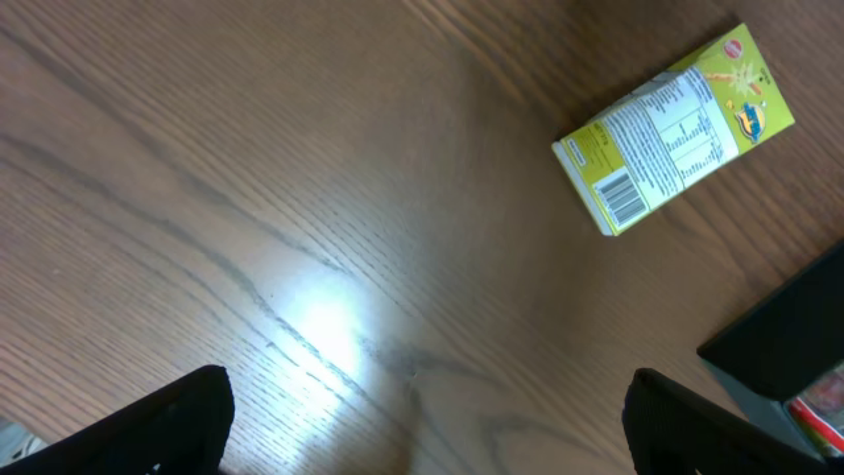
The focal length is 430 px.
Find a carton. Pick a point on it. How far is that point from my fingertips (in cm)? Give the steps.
Where the fingertips would meet: pixel (420, 390), depth ≈ 9.5 cm
Carton: pixel (675, 126), depth ≈ 28.8 cm
Forward = object depth - fingertip depth = 28.8 - 9.5 = 19.3 cm
Right of the fingertips ≈ 17.1 cm
Down from the fingertips ≈ -11.0 cm
Distance = sqrt(forward^2 + right^2 + down^2) = sqrt(19.3^2 + 17.1^2 + (-11.0)^2) = 28.0 cm
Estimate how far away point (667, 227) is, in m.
0.330
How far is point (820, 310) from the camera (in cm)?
29.7
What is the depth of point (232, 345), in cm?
34.1
